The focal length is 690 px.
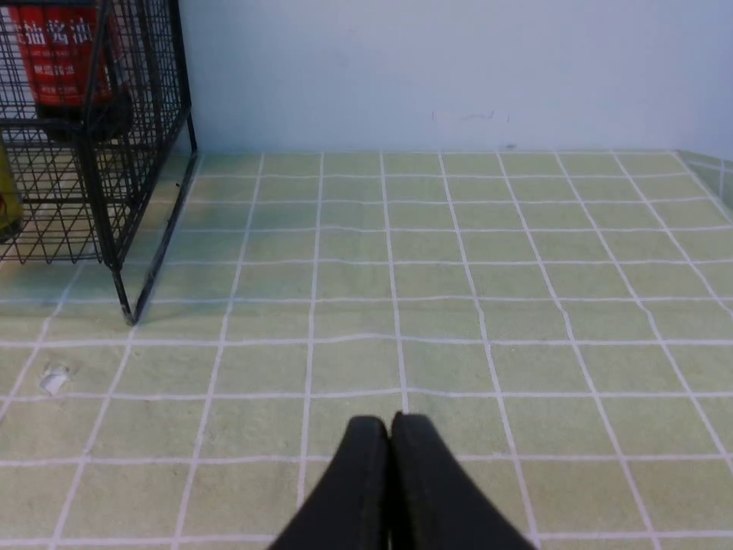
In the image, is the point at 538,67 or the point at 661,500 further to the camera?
the point at 538,67

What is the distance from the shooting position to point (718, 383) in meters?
0.370

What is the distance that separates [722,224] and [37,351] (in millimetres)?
461

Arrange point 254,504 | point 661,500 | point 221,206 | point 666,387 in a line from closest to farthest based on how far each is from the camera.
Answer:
point 661,500, point 254,504, point 666,387, point 221,206

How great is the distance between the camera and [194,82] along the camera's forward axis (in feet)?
1.832

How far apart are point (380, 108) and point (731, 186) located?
12.25 inches

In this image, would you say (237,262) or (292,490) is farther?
(237,262)

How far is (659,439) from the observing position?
108 mm

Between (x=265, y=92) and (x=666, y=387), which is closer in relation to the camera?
(x=666, y=387)

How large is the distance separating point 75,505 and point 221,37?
14.83 inches

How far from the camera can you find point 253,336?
38.2 cm

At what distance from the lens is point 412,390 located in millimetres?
352

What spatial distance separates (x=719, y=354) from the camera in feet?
1.276

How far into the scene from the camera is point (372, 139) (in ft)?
1.951

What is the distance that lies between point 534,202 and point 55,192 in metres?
0.358

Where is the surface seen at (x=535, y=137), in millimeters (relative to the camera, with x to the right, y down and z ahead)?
(146, -118, 602)

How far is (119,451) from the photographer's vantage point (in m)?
0.311

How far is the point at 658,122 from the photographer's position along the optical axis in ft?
1.956

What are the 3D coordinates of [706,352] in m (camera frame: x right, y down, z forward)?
(0.189, 0.043, 0.390)

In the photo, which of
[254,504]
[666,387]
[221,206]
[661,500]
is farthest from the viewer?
[221,206]

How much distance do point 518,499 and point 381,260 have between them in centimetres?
19.7

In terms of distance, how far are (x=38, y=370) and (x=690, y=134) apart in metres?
0.539

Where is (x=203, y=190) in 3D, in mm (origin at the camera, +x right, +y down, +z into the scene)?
(-125, -65, 529)
